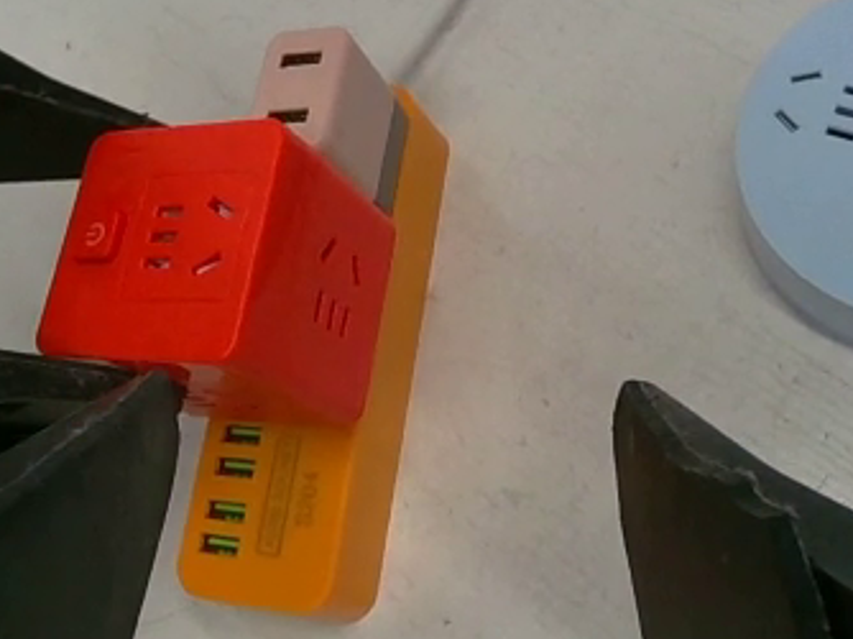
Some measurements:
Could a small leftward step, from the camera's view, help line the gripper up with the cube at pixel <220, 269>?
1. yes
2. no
1
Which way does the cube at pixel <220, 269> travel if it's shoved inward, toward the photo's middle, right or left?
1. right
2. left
1
